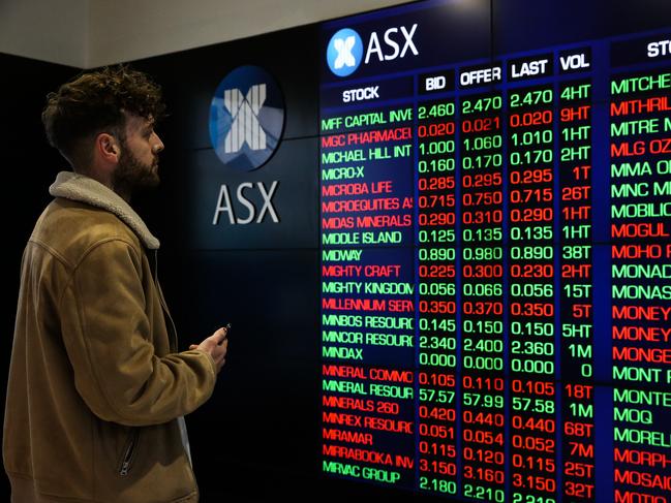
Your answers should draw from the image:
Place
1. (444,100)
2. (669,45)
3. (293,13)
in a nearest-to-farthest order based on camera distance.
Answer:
(669,45) < (444,100) < (293,13)

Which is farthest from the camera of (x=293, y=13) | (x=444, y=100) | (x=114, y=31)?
(x=114, y=31)

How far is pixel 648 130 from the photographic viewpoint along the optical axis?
2432 mm

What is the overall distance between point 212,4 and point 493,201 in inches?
72.8

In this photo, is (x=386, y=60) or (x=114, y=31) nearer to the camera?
(x=386, y=60)

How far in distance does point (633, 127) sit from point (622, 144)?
0.06 metres

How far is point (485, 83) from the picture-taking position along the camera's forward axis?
9.11ft

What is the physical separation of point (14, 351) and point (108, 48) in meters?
2.92

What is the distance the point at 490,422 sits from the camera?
276 centimetres

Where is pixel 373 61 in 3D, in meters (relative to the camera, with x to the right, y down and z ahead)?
(0.16, -0.79, 3.07)

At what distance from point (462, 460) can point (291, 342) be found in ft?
3.03

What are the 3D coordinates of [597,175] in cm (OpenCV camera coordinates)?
(89, -26, 253)

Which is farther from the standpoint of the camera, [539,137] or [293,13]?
[293,13]

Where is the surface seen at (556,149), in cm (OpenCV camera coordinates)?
(78, -36, 261)

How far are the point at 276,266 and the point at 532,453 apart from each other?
1.37 m

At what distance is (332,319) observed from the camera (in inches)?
125

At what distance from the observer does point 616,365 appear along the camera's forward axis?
2.50 metres

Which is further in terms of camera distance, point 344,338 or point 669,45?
point 344,338

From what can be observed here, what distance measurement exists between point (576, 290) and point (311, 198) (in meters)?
1.21

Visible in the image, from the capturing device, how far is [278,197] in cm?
336

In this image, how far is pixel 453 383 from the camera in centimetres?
284

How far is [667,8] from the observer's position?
7.90 ft

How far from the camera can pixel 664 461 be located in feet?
7.88
